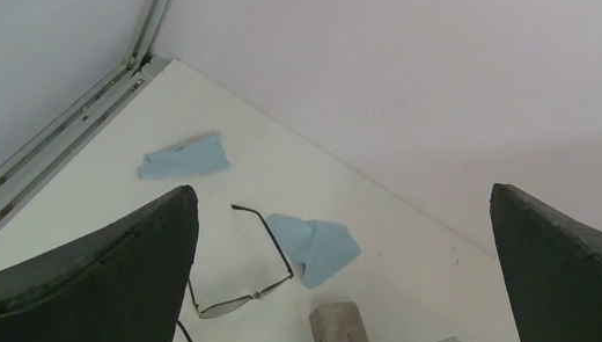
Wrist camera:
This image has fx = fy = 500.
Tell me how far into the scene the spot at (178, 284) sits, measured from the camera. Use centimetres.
13.7 cm from the camera.

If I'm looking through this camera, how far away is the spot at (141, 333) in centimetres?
Close to 11.5 cm.

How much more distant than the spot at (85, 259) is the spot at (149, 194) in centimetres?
My estimate is 61.4 cm.

